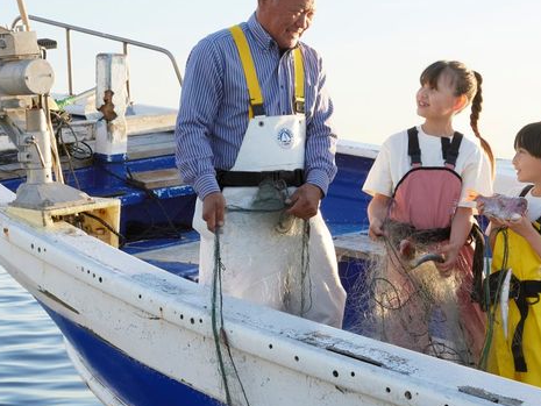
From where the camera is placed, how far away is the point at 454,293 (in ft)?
11.0

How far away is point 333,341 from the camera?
2664 mm

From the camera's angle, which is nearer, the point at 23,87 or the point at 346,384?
the point at 346,384

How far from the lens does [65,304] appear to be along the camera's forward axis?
4028mm

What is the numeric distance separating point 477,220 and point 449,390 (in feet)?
4.75

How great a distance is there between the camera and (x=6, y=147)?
7394 millimetres

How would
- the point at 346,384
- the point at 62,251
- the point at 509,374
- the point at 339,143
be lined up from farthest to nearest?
the point at 339,143, the point at 62,251, the point at 509,374, the point at 346,384

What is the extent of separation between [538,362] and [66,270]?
74.7 inches

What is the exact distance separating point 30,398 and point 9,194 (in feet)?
9.33

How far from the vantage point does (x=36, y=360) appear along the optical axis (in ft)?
27.5

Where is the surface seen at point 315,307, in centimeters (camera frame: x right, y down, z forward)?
(18, 41, 363)

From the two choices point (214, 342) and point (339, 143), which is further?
point (339, 143)

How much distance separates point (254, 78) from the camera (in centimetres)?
335

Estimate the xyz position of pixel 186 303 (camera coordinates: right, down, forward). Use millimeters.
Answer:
(-278, 331, 3096)

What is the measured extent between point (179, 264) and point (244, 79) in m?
2.35

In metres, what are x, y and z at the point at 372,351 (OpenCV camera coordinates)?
(0.28, 0.41, 2.57)

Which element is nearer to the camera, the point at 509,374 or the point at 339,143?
the point at 509,374

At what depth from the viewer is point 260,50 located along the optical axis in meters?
3.37

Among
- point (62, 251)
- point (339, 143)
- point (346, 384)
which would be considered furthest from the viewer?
point (339, 143)

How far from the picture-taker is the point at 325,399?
8.65ft

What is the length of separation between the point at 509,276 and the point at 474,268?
310 millimetres

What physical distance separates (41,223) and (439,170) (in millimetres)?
1829

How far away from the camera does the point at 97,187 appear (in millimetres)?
7407
